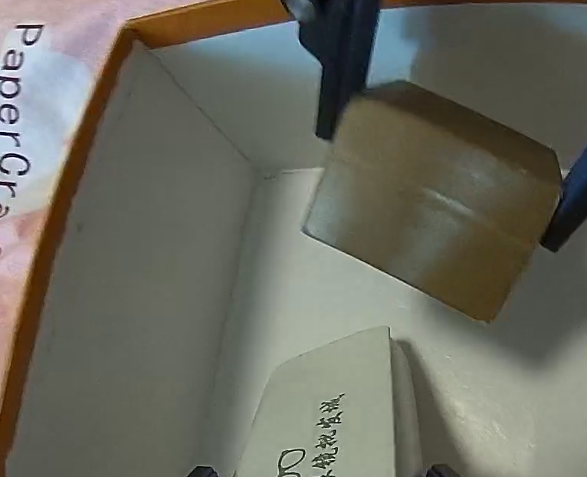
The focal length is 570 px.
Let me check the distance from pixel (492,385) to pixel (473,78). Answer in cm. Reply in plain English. I get 10.7 cm.
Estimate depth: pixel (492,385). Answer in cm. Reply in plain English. Looks like 18.7 cm.
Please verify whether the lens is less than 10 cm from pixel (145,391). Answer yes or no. no
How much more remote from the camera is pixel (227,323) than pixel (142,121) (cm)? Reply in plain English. It's 3.6 cm farther away.
